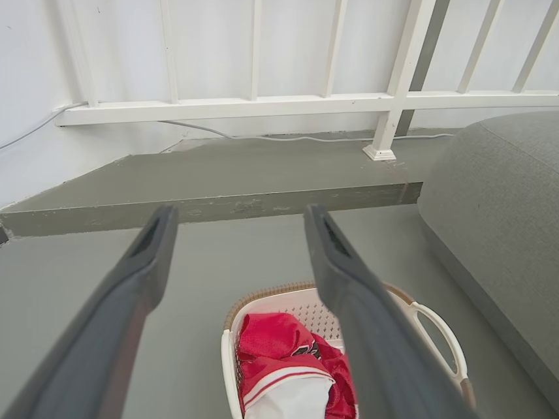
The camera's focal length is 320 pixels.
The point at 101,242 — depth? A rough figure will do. 70 cm
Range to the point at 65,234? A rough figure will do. 70 cm
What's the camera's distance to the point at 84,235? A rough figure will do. 71 cm
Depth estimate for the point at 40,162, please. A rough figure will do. 67 cm
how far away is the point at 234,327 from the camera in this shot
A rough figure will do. 44 cm
